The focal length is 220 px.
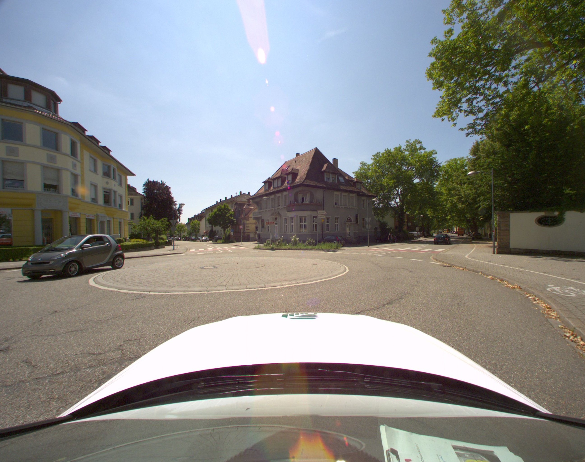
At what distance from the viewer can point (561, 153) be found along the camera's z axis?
39.6 feet

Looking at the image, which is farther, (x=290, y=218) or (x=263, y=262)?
(x=290, y=218)

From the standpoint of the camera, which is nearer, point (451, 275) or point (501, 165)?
point (451, 275)

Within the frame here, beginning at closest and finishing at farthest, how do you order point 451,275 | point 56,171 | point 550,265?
point 451,275 < point 550,265 < point 56,171

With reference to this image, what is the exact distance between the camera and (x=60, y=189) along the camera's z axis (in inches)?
873

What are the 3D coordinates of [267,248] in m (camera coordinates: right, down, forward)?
(-3.05, 1.99, 22.80)

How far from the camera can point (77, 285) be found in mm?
6396

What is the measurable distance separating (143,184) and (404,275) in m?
56.7

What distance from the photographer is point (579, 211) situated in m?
12.2

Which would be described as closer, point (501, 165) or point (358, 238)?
point (501, 165)

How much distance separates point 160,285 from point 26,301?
8.47 feet

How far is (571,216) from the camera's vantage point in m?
12.4

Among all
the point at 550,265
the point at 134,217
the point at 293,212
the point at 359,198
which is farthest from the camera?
the point at 134,217

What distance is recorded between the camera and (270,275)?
741cm

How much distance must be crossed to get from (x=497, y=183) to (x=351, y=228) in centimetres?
2130

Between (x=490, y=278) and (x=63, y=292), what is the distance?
1247 centimetres

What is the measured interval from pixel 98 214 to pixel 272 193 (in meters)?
22.1

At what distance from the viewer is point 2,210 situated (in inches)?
642

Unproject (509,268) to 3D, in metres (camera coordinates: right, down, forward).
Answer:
(8.34, 1.51, 8.59)

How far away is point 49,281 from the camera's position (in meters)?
7.26

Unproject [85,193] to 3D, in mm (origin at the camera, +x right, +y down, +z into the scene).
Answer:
(-22070, -3703, 22856)

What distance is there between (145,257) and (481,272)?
1944 centimetres

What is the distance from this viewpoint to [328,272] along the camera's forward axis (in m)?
8.05
